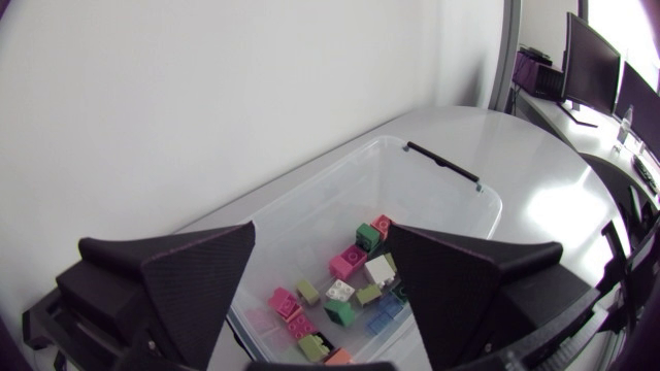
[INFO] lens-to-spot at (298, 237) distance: 11 inches
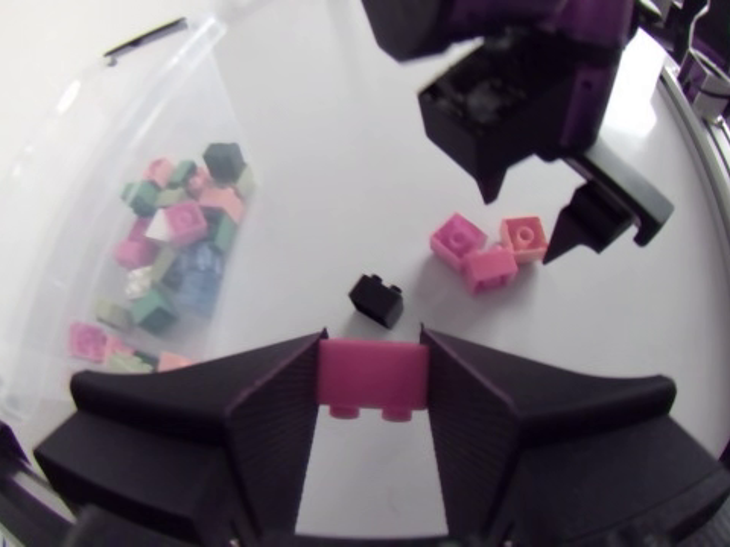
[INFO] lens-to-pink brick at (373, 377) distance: 4 inches
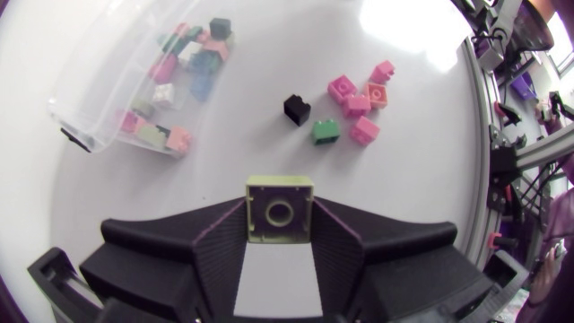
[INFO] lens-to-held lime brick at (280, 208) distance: 4 inches
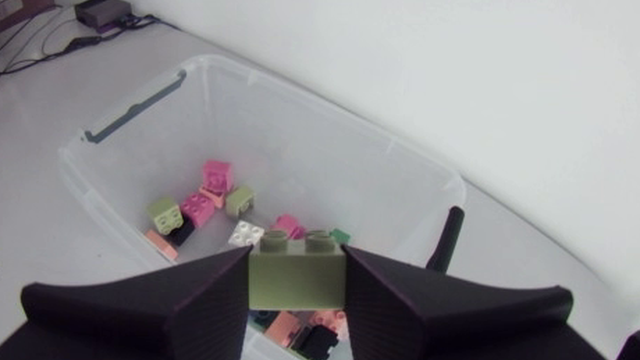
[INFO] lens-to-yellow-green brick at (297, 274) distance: 4 inches
